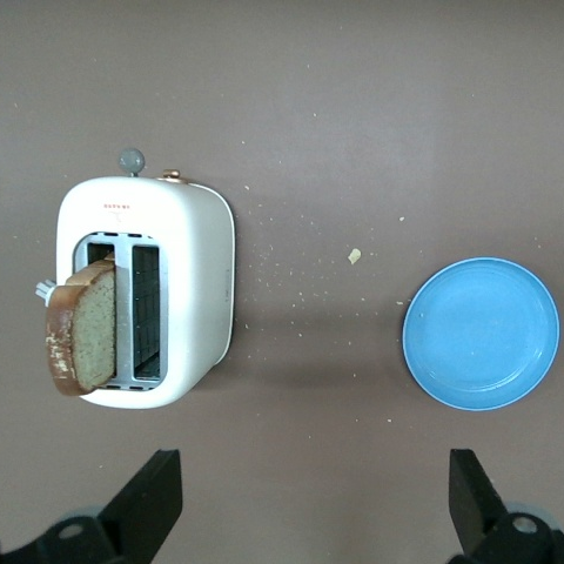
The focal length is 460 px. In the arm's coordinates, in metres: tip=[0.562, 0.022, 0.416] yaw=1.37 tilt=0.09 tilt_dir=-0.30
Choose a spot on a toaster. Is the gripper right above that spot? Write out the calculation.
Toaster: pixel (168, 226)
Where the gripper would land: (340, 278)
Gap right in the image ≈ -0.151 m
Gap up in the image ≈ 0.075 m
Image right, in the arm's axes = (cos(yaw), sin(yaw)) = (cos(1.37), sin(1.37)) = (0.199, 0.980)
Image up, in the arm's axes = (-sin(yaw), cos(yaw)) = (-0.980, 0.199)
Move = gap right × image right + gap up × image up = -0.151 × (0.199, 0.980) + 0.075 × (-0.980, 0.199) = (-0.104, -0.133) m
Target = tip + move = (0.562, 0.022) + (-0.104, -0.133) = (0.458, -0.111) m
Length of the move = √((-0.104)² + (-0.133)²) = 0.169 m
Lined up (within 0.02 m)? 0.169 ≥ 0.02, so no
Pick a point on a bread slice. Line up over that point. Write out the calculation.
Bread slice: pixel (81, 304)
Where the gripper would land: (340, 278)
Gap right in the image ≈ -0.206 m
Gap up in the image ≈ 0.015 m, ignoring height (the point only appears below the landing spot because of the viewpoint)
Image right, in the arm's axes = (cos(yaw), sin(yaw)) = (cos(1.37), sin(1.37)) = (0.199, 0.980)
Image up, in the arm's axes = (-sin(yaw), cos(yaw)) = (-0.980, 0.199)
Move = gap right × image right + gap up × image up = -0.206 × (0.199, 0.980) + 0.015 × (-0.980, 0.199) = (-0.056, -0.199) m
Target = tip + move = (0.562, 0.022) + (-0.056, -0.199) = (0.506, -0.177) m
Length of the move = √((-0.056)² + (-0.199)²) = 0.207 m
Lined up before moving (within 0.02 m)? 0.207 ≥ 0.02, so no
